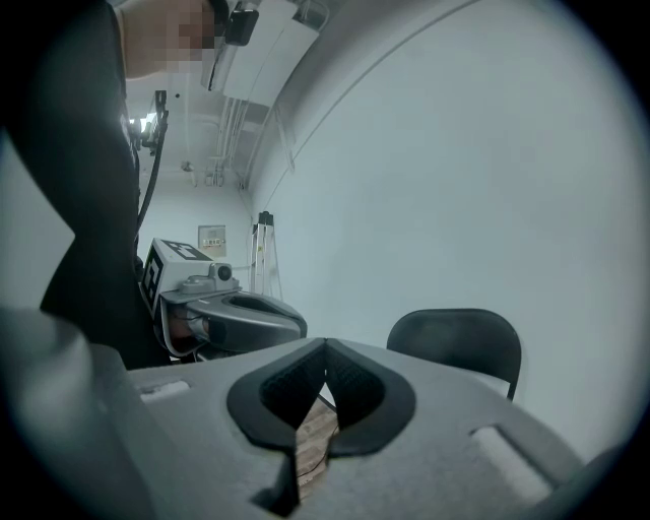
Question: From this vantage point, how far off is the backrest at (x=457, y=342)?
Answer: 35.1 cm

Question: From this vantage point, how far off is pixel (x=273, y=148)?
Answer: 153.7 cm

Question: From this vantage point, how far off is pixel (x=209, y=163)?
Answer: 205.0 cm

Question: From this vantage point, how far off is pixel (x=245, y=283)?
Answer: 237.8 cm

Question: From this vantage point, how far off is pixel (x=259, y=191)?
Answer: 205.2 cm

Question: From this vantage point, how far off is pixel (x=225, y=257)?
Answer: 233.7 cm

